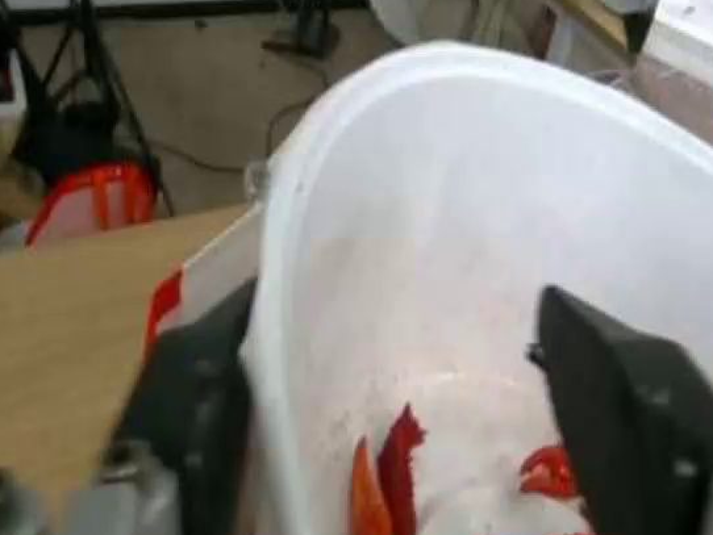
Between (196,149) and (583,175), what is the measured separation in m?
2.19

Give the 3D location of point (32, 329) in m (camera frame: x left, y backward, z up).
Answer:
(0.267, -0.523, -0.038)

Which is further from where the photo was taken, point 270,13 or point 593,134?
point 270,13

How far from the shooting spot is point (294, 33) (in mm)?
2910

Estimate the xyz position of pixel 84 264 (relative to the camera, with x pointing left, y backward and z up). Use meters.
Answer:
(0.247, -0.581, 0.001)

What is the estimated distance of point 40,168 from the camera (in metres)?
1.83

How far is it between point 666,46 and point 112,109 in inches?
83.74

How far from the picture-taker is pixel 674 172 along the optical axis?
0.20 m

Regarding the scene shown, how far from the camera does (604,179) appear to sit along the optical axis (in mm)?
204

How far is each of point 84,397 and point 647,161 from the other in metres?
0.43

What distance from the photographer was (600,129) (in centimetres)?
20.1

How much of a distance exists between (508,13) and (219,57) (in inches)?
56.34

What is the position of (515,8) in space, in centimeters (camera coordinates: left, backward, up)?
(-40.4, -167.4, 49.2)

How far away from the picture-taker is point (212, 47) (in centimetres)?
277.2

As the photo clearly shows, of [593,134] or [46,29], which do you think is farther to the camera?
[46,29]

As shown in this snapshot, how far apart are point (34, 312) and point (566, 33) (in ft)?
3.78

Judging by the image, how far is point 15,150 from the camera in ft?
6.21

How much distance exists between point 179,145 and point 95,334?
71.99 inches

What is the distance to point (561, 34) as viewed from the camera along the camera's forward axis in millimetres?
1369

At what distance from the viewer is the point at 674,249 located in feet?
0.68
